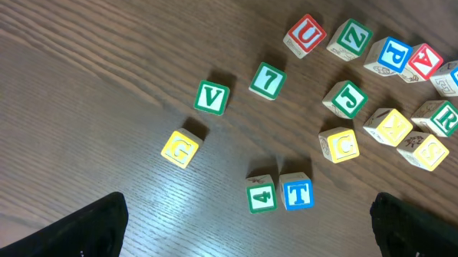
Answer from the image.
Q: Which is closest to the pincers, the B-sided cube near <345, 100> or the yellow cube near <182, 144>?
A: the yellow cube
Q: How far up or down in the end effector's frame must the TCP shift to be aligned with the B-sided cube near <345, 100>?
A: down 2.4 cm
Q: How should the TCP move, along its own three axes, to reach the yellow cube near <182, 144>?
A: left 6.6 cm / down 6.5 cm / forward 14.9 cm
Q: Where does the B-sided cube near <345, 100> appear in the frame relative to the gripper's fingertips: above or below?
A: above
